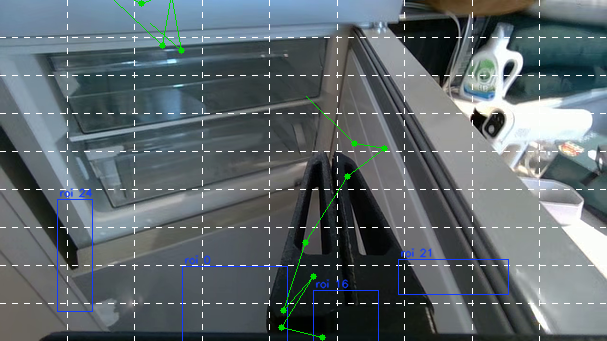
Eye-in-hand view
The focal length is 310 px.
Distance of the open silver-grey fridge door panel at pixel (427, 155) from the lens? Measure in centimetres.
Roughly 24.7 cm from the viewpoint.

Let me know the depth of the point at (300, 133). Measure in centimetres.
It's 73.8 cm away.

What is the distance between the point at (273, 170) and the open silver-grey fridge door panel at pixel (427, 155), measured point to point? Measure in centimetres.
Estimated: 53.1 cm.

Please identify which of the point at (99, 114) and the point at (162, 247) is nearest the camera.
The point at (99, 114).

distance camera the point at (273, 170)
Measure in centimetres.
It's 74.8 cm away.

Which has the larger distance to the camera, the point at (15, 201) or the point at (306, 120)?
The point at (306, 120) is deeper.

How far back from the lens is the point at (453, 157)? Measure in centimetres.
About 23.4 cm from the camera.

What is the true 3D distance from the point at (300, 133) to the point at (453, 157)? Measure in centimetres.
Just about 52.5 cm.

